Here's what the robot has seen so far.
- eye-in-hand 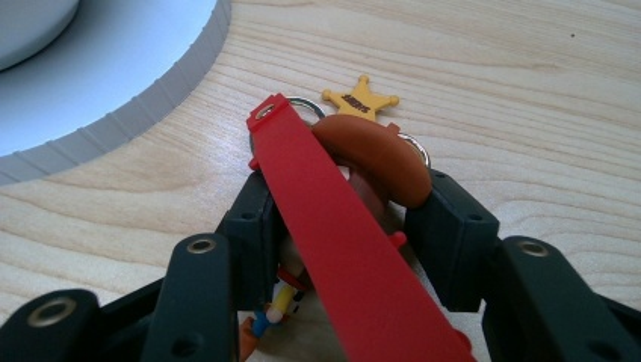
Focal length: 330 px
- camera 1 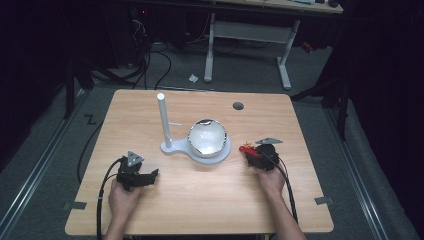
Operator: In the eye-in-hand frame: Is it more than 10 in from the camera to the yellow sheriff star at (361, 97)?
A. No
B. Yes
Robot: A
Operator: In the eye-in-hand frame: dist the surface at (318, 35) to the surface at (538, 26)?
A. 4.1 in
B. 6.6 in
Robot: A
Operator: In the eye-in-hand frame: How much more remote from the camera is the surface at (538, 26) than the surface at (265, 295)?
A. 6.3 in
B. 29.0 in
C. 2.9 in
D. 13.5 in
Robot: C
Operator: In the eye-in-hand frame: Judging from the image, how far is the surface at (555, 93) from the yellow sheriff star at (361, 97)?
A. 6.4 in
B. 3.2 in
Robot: B
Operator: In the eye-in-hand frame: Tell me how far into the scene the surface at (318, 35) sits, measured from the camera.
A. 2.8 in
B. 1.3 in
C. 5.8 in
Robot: C
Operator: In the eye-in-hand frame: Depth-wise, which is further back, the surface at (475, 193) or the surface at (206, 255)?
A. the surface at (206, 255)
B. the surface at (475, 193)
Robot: B
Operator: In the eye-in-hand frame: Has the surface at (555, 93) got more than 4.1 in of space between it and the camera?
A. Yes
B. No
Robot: A
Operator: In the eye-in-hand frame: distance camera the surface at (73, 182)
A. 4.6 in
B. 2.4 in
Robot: A
